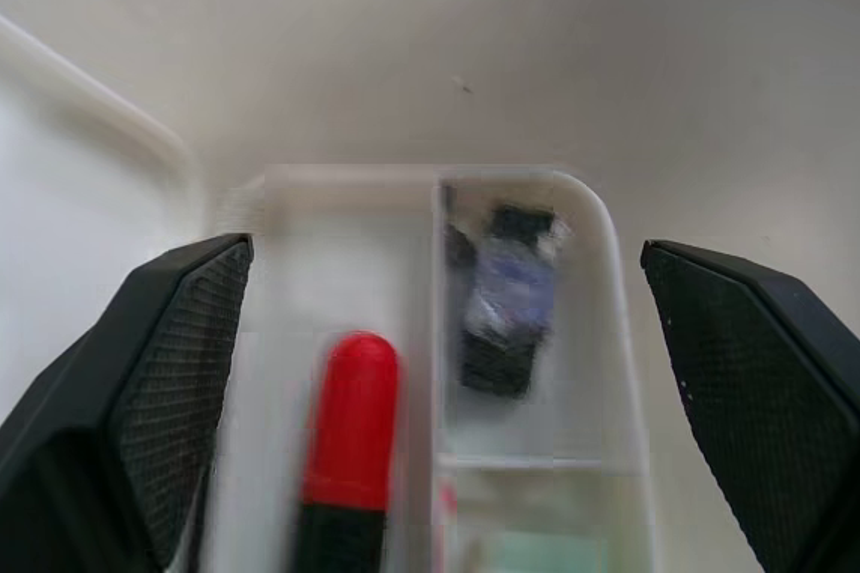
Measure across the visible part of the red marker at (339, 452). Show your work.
True size ~ 1.9 cm
Opposite edges: (309, 449), (391, 459)
Size in pixels = sqrt((391 - 309)**2 + (459 - 449)**2) = 83 px
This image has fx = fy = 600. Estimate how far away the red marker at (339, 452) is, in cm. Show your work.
Distance from the camera = focal length * true size / size in pixels = 600 * 1.9 / 83 = 13.7 cm
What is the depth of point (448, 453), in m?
0.133
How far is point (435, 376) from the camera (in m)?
0.137
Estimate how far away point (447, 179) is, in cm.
16.3
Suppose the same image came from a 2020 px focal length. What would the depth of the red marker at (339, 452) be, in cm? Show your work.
Distance from the camera = focal length * true size / size in pixels = 2020 * 1.9 / 83 = 46.2 cm
